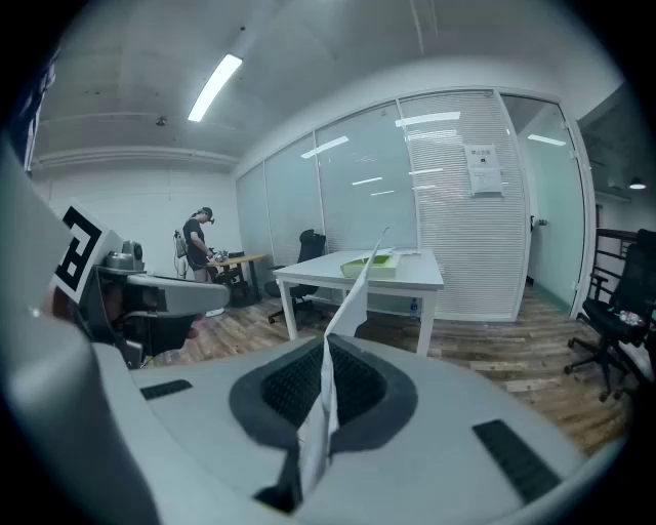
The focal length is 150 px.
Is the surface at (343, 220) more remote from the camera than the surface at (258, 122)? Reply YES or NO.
NO.
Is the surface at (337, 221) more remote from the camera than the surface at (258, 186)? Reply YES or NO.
NO.
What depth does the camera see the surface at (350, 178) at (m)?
1.63 meters.
